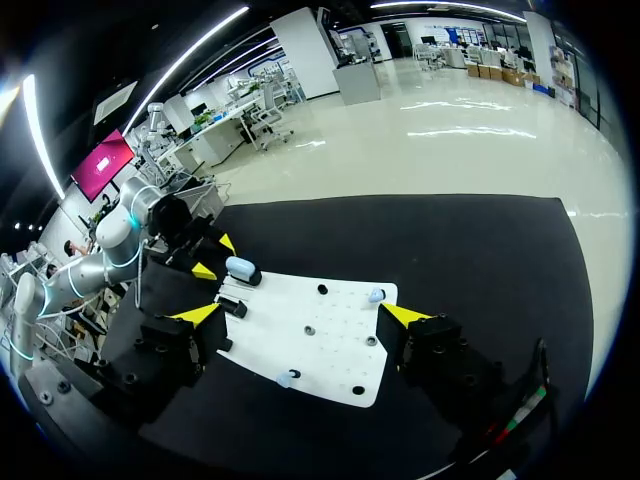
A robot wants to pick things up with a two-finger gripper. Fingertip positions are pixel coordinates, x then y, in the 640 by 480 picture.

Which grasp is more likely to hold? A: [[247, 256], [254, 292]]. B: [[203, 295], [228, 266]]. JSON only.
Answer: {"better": "A", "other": "misses"}

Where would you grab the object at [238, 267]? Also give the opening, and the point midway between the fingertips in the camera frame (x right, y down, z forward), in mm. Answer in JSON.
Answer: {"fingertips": [[240, 289], [253, 259]], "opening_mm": 58, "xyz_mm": [-102, 68, 339]}

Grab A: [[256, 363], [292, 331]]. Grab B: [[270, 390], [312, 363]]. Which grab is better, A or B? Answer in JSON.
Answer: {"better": "B", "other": "misses"}

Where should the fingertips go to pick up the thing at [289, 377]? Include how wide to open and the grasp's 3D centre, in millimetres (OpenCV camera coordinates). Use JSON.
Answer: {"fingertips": [[287, 395], [294, 361]], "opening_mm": 47, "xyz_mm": [-20, 175, 211]}

